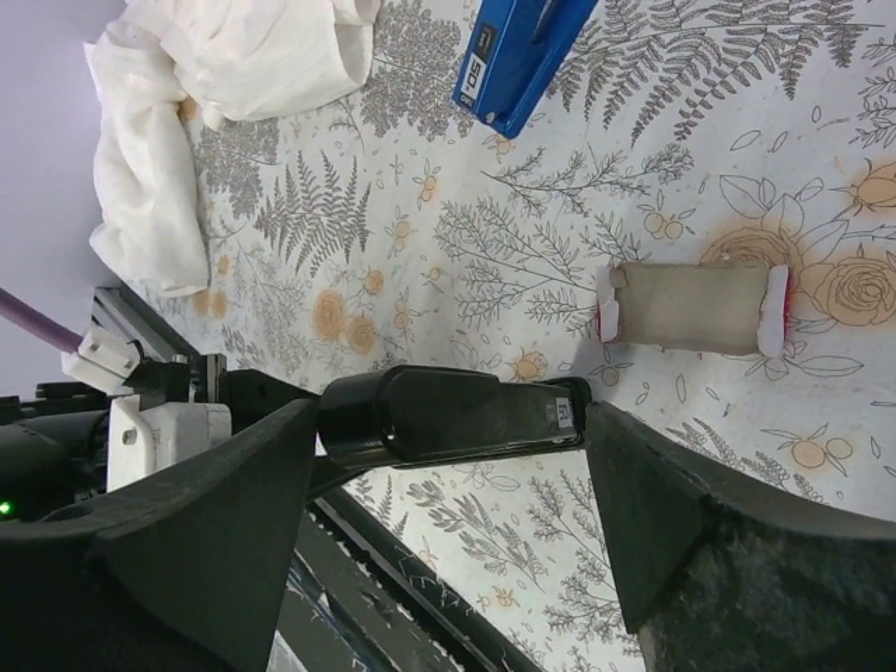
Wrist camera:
How far does the hand have to reach forward to get level with the stapler located at (521, 41)? A rough figure will do. Say it as you would aloud.
Twenty-one centimetres.
Sideways, where's the stapler located at (521, 41) compared to the fingertips? A rough figure will do. Say it as you would aloud.
Three centimetres right.
